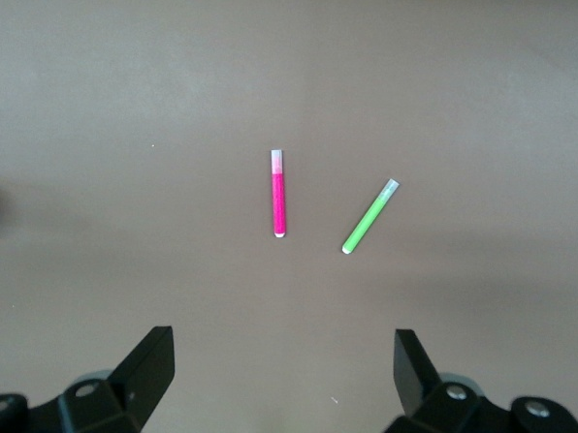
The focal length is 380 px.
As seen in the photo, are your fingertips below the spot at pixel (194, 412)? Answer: No.
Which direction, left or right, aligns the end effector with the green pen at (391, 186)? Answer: Right, no doubt.
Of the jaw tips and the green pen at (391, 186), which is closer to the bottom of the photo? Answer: The jaw tips are closer to the bottom edge than the green pen at (391, 186).
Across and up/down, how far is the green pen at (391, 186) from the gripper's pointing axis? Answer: It's 132 millimeters to the right and 37 millimeters up.
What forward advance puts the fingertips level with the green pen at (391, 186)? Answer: Close to 402 millimeters.
